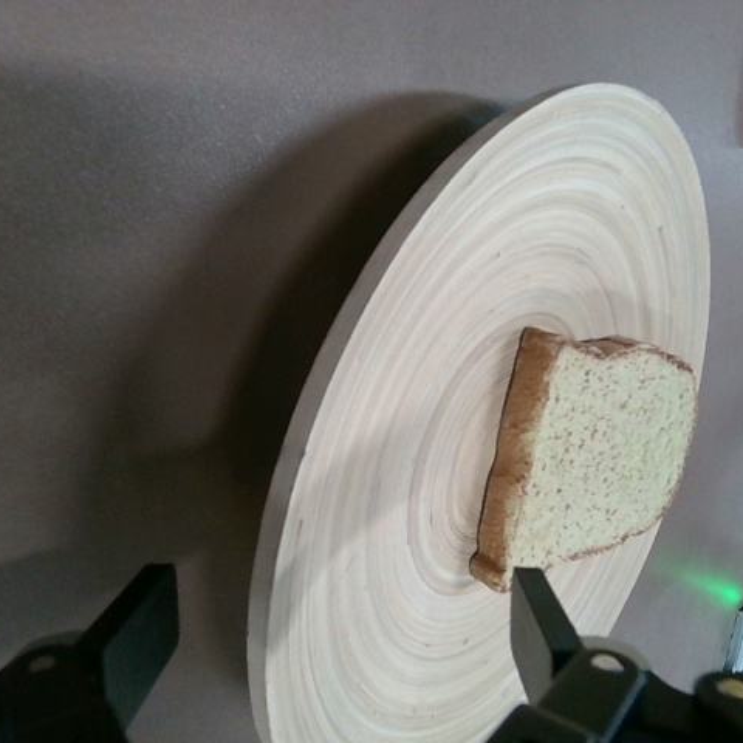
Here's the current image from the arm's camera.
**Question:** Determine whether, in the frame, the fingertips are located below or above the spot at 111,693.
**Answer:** above

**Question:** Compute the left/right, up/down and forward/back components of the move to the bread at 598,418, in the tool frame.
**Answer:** right by 11.2 centimetres; up by 3.3 centimetres; forward by 12.0 centimetres

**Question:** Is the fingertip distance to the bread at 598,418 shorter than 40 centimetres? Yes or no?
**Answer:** yes

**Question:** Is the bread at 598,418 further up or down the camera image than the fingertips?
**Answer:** up

